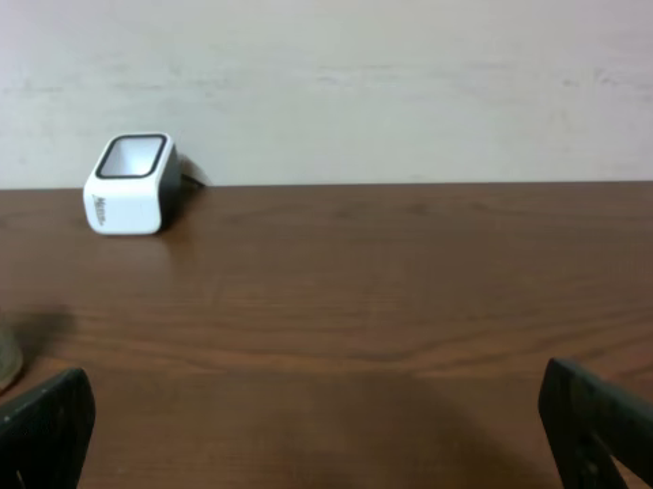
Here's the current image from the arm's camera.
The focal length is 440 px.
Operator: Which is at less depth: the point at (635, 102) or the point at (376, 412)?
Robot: point at (376, 412)
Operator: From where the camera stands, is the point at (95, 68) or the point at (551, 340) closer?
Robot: point at (551, 340)
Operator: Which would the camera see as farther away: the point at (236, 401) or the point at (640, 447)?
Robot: point at (236, 401)
